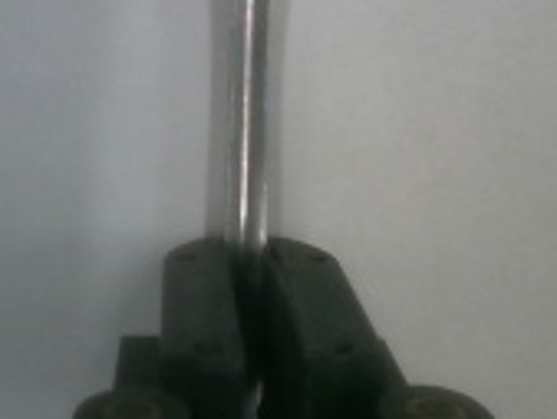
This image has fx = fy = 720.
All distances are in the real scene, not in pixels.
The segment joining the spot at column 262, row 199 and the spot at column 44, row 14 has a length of 0.041m.
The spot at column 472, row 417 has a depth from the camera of 0.070m.
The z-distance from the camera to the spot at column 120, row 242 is 0.106m.
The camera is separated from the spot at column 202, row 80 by 0.105m.
